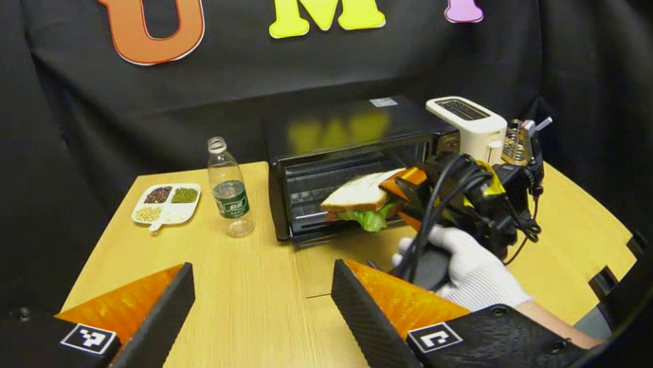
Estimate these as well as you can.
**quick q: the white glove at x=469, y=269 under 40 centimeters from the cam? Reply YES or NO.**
YES

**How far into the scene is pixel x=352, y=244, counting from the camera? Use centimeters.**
Roughly 52 centimeters from the viewpoint.

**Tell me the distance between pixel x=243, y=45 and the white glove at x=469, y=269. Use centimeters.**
Looks like 75 centimeters.

